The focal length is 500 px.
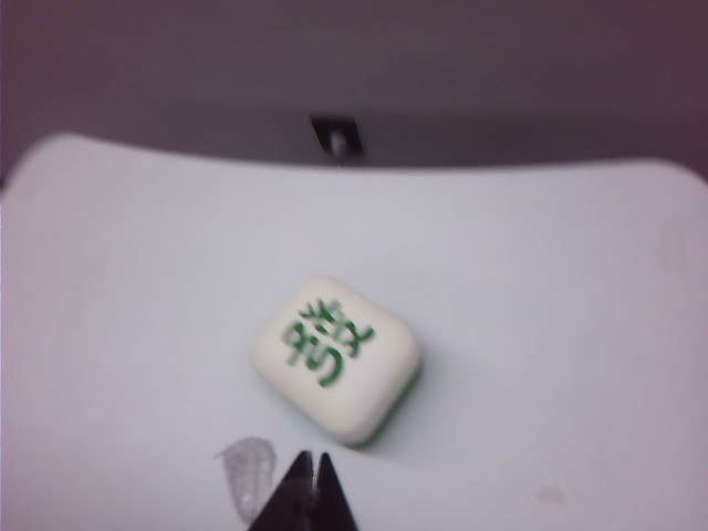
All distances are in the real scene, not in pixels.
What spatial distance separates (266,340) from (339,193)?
18.5 cm

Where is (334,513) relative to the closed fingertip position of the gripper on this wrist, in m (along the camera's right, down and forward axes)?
(0.005, 0.002, -0.017)

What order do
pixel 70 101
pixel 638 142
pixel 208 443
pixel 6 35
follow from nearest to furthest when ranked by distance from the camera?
pixel 208 443
pixel 638 142
pixel 6 35
pixel 70 101

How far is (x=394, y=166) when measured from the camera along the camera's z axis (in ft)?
3.29

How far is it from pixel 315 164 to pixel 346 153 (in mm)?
101

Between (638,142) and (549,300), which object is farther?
(638,142)

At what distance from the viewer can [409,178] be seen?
472 millimetres

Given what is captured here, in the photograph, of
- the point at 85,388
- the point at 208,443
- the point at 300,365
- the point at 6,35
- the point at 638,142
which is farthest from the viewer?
the point at 6,35

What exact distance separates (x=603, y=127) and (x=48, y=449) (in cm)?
80.4

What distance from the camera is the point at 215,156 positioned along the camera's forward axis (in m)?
1.18

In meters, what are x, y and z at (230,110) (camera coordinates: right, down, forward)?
(-0.260, -0.309, 1.012)

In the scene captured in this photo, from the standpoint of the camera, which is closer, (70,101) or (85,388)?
(85,388)

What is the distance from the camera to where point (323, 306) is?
0.35m

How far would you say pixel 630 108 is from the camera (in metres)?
0.73

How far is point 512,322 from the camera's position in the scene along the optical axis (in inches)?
14.94

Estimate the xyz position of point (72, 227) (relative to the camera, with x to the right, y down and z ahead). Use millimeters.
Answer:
(-308, -39, 540)

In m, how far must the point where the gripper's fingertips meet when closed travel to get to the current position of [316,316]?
0.25

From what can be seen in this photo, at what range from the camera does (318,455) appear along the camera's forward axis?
14.14 inches

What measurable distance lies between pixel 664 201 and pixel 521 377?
0.19 metres

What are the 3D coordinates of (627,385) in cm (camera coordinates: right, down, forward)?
(17.9, 8.2, 33.9)

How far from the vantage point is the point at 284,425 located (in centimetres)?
37.6

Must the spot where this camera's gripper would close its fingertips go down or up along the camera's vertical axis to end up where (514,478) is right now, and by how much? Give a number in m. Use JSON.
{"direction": "down", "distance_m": 0.101}

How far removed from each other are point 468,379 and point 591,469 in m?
0.09

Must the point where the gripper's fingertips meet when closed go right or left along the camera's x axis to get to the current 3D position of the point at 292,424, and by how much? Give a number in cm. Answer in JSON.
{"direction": "left", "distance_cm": 4.2}

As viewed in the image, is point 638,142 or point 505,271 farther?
point 638,142

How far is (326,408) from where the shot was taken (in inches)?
12.50

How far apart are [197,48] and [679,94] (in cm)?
76.5
